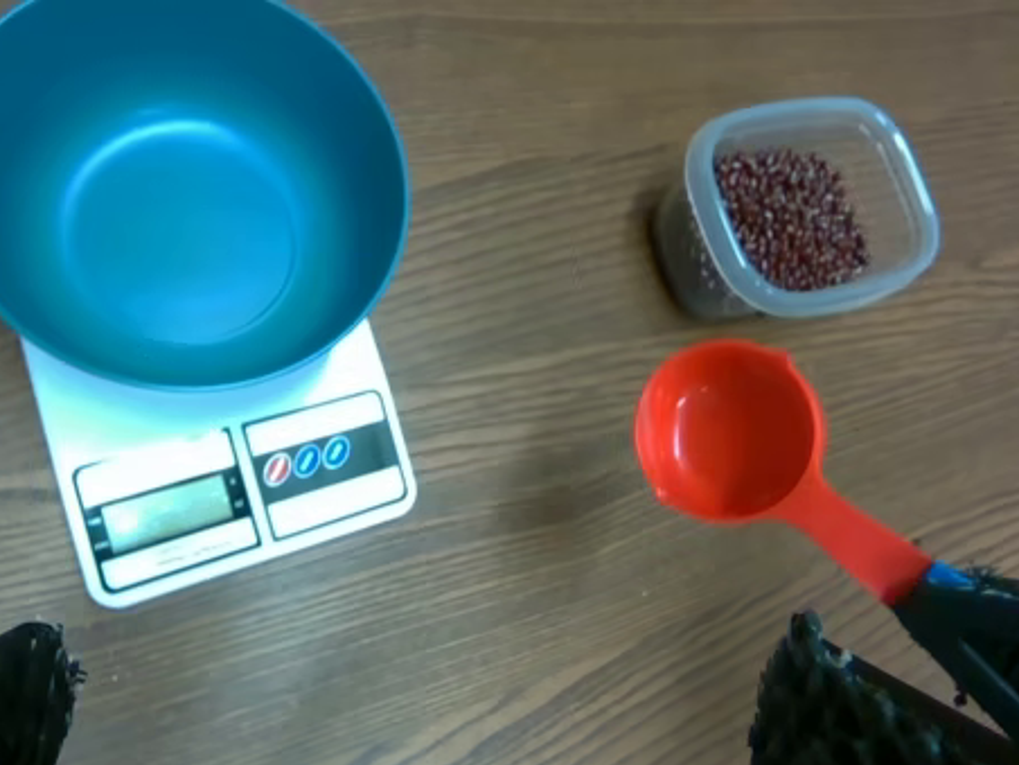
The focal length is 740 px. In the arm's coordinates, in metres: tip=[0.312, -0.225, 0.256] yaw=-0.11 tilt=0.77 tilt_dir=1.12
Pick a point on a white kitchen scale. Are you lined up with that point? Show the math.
White kitchen scale: at (213, 481)
Going straight down, the gripper lands at: (246, 615)
Offset right in the picture ≈ -0.020 m
Offset up in the picture ≈ 0.058 m
Picture right, in the arm's axes = (cos(yaw), sin(yaw)) = (cos(-0.11), sin(-0.11)) = (0.994, -0.110)
Picture up, in the arm's axes = (-sin(yaw), cos(yaw)) = (0.110, 0.994)
Move = offset right × picture right + offset up × picture up = -0.020 × (0.994, -0.110) + 0.058 × (0.110, 0.994) = (-0.014, 0.060) m
Goal = tip + move = (0.312, -0.225) + (-0.014, 0.060) = (0.298, -0.165) m
Length of the move = √((-0.014)² + 0.060²) = 0.062 m
Lined up (within 0.02 m)? 0.062 ≥ 0.02, so no
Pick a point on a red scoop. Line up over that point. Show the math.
Red scoop: at (729, 414)
Going straight down, the gripper lands at: (246, 615)
Offset right in the picture ≈ 0.159 m
Offset up in the picture ≈ 0.077 m
Picture right, in the arm's axes = (cos(yaw), sin(yaw)) = (cos(-0.11), sin(-0.11)) = (0.994, -0.110)
Picture up, in the arm's axes = (-sin(yaw), cos(yaw)) = (0.110, 0.994)
Move = offset right × picture right + offset up × picture up = 0.159 × (0.994, -0.110) + 0.077 × (0.110, 0.994) = (0.167, 0.059) m
Goal = tip + move = (0.312, -0.225) + (0.167, 0.059) = (0.479, -0.166) m
Length of the move = √(0.167² + 0.059²) = 0.177 m
Lined up before the move (within 0.02 m)? 0.177 ≥ 0.02, so no
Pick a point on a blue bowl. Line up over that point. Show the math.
Blue bowl: at (167, 156)
Going straight down, the gripper lands at: (246, 615)
Offset right in the picture ≈ -0.053 m
Offset up in the picture ≈ 0.201 m
Picture right, in the arm's axes = (cos(yaw), sin(yaw)) = (cos(-0.11), sin(-0.11)) = (0.994, -0.110)
Picture up, in the arm's axes = (-sin(yaw), cos(yaw)) = (0.110, 0.994)
Move = offset right × picture right + offset up × picture up = -0.053 × (0.994, -0.110) + 0.201 × (0.110, 0.994) = (-0.031, 0.206) m
Goal = tip + move = (0.312, -0.225) + (-0.031, 0.206) = (0.281, -0.019) m
Length of the move = √((-0.031)² + 0.206²) = 0.208 m
Lined up before the move (within 0.02 m)? 0.208 ≥ 0.02, so no
